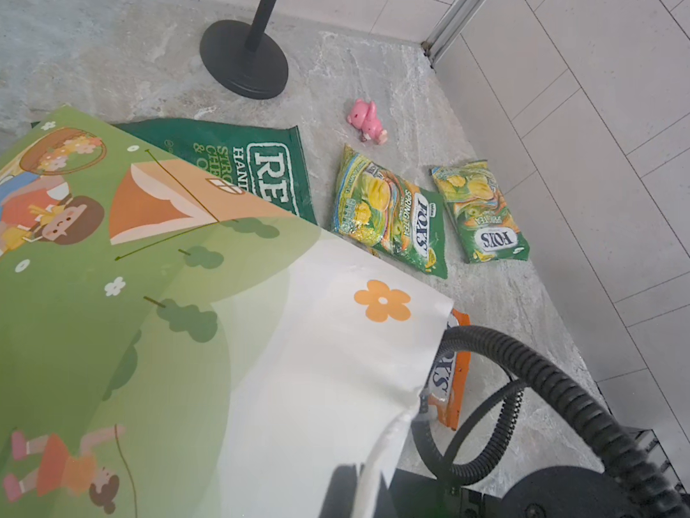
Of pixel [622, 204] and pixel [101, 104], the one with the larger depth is pixel [622, 204].
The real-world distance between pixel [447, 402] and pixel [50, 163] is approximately 0.416 m.
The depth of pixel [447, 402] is 0.478 m.
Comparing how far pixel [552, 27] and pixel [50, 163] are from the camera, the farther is pixel [552, 27].
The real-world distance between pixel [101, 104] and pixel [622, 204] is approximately 0.688 m.
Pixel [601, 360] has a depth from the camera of 0.677 m.
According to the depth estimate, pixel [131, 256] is 0.192 m from the camera.
